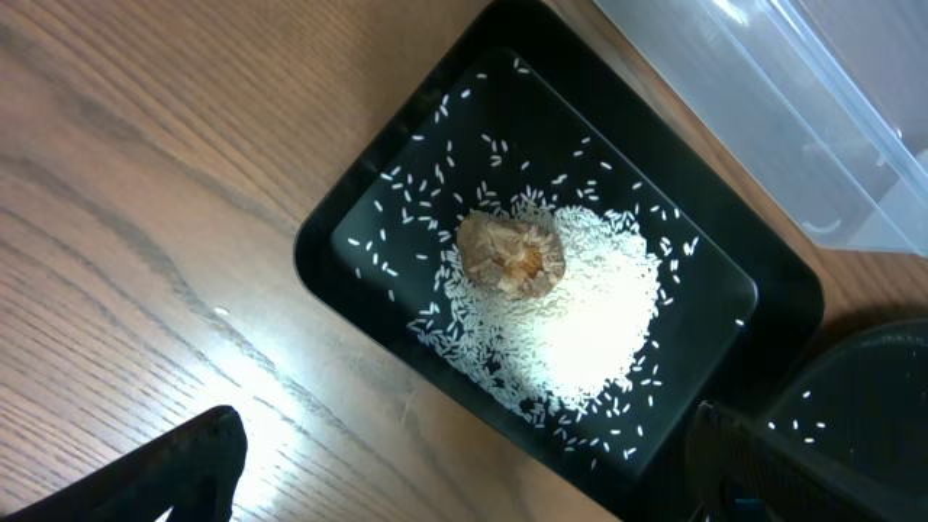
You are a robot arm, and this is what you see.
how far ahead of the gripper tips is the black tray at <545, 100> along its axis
Approx. 8.9 inches.
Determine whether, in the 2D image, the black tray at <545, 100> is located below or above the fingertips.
Above.
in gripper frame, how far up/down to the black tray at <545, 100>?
Up 1.4 inches.
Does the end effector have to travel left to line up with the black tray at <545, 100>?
No
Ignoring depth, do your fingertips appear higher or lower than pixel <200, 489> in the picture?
Higher.
